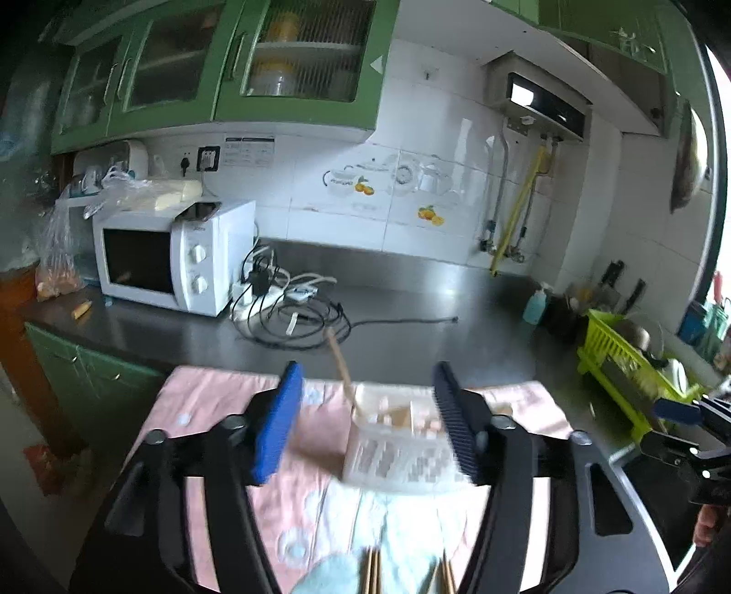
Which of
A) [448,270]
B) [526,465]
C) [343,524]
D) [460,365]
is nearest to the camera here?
[526,465]

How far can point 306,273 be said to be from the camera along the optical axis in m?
0.937

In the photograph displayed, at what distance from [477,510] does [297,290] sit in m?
0.711

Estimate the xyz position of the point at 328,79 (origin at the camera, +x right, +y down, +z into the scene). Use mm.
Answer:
(-95, -519, 529)

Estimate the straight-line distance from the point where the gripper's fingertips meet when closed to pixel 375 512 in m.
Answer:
0.283

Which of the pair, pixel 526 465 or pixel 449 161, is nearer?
pixel 526 465

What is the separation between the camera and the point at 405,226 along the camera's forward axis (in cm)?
94.3

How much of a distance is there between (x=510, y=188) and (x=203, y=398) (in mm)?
1100

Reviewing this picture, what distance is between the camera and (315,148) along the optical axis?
799 millimetres

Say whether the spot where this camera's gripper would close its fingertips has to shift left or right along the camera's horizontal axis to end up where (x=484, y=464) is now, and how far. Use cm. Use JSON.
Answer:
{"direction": "right", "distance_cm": 3.3}

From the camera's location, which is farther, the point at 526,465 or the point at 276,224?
the point at 276,224

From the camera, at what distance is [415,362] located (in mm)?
623

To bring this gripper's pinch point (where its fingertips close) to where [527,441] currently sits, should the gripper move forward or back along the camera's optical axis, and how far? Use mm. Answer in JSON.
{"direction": "back", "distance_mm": 67}

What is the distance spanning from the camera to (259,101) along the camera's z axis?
0.461 m

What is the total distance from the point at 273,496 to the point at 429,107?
105.0cm

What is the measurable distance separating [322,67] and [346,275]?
66.8 cm

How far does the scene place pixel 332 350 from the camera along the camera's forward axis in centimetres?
61.0

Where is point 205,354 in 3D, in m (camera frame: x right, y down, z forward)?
(-0.337, 0.123, 0.507)

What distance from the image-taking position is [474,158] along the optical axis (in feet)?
2.784

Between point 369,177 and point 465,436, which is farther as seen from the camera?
point 369,177

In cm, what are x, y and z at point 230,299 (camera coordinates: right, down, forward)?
(-36.8, 1.2, 69.2)

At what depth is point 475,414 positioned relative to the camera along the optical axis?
8.1 centimetres

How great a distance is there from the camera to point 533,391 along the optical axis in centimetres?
53.5

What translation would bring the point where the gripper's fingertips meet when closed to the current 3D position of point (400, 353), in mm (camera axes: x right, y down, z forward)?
(75, 102, 516)

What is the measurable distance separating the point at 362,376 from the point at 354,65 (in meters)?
0.672

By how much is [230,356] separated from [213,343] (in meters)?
0.064

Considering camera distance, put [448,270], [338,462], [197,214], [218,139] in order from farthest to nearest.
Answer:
[448,270] → [218,139] → [197,214] → [338,462]
